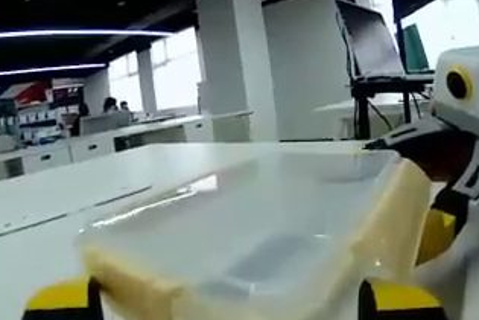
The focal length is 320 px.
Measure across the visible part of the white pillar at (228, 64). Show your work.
Real span ≈ 97.8 cm
Edge pixels: (204, 66), (269, 62)
Apparent span = √((269 − 204)² + (66 − 62)²) = 65 px
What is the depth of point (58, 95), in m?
5.024
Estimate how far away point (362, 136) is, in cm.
90.3
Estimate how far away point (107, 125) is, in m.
4.183
